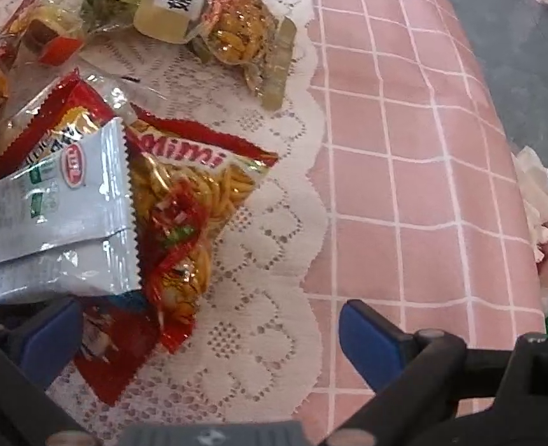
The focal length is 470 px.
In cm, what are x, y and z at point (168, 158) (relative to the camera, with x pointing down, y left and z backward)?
(-2.6, 4.2, -18.6)

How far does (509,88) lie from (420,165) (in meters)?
0.92

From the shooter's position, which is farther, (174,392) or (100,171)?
(174,392)

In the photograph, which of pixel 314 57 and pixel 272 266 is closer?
pixel 272 266

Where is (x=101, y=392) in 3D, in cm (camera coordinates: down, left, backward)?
(7.0, 6.8, -17.7)

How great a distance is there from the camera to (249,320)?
8.76 inches

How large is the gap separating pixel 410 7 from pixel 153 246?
32.6cm

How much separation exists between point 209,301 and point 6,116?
5.34 inches

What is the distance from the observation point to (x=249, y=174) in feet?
0.67

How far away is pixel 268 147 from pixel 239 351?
4.61 inches

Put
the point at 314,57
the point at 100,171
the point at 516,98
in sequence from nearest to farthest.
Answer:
the point at 100,171
the point at 314,57
the point at 516,98

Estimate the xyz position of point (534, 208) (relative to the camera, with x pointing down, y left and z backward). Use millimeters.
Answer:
(-12, -312, -509)

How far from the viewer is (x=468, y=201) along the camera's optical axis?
27.9 centimetres

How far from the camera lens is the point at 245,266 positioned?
23.5cm

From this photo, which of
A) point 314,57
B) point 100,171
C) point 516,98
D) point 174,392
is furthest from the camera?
point 516,98

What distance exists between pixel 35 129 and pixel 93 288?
0.09m

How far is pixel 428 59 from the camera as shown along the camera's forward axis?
344 mm

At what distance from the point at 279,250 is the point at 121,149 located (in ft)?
0.35

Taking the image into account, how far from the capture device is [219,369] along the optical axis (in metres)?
0.21

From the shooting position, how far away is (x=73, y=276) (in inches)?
5.90

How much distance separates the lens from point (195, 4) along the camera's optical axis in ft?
0.81

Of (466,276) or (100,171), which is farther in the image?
(466,276)

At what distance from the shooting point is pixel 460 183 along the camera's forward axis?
0.28 m
